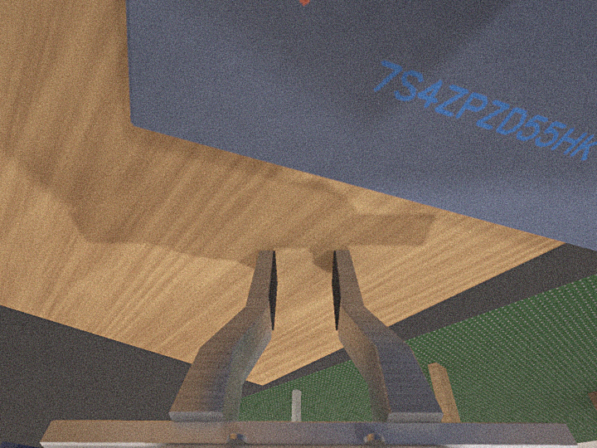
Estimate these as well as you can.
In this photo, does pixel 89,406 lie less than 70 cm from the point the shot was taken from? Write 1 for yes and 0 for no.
1
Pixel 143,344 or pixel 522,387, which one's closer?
Pixel 143,344.
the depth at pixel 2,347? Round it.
23 cm.
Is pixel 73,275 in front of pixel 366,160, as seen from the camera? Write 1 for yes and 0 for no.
0
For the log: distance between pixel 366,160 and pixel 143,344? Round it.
19 cm.
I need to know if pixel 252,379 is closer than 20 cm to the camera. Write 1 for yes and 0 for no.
0
